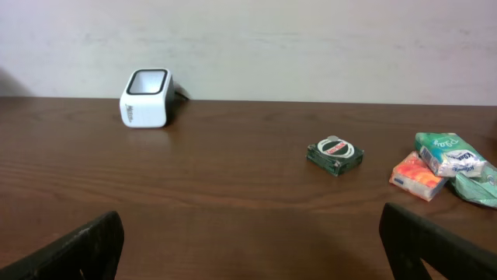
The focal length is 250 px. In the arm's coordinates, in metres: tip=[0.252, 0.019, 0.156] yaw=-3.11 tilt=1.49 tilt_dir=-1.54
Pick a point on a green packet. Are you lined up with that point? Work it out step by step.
Green packet: pixel (475, 189)
Spot straight below the gripper: below the image
Offset right in the image ≈ 0.287 m
Offset up in the image ≈ 0.181 m
Image right, in the arm's axes = (cos(yaw), sin(yaw)) = (cos(-3.11), sin(-3.11)) = (-1.000, -0.032)
Image up, in the arm's axes = (-sin(yaw), cos(yaw)) = (0.032, -1.000)
Move = offset right × image right + offset up × image up = 0.287 × (-1.000, -0.032) + 0.181 × (0.032, -1.000) = (-0.281, -0.190) m
Target = tip + move = (0.252, 0.019) + (-0.281, -0.190) = (-0.029, -0.171) m
Length of the move = √((-0.281)² + (-0.190)²) = 0.339 m
Lined up (within 0.02 m)? 0.339 ≥ 0.02, so no
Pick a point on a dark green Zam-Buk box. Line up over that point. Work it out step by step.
Dark green Zam-Buk box: pixel (334, 154)
Spot straight below the gripper: below the image
Offset right in the image ≈ 0.130 m
Offset up in the image ≈ 0.259 m
Image right, in the arm's axes = (cos(yaw), sin(yaw)) = (cos(-3.11), sin(-3.11)) = (-1.000, -0.032)
Image up, in the arm's axes = (-sin(yaw), cos(yaw)) = (0.032, -1.000)
Move = offset right × image right + offset up × image up = 0.130 × (-1.000, -0.032) + 0.259 × (0.032, -1.000) = (-0.122, -0.263) m
Target = tip + move = (0.252, 0.019) + (-0.122, -0.263) = (0.130, -0.244) m
Length of the move = √((-0.122)² + (-0.263)²) = 0.290 m
Lined up to begin with (within 0.02 m)? 0.290 ≥ 0.02, so no
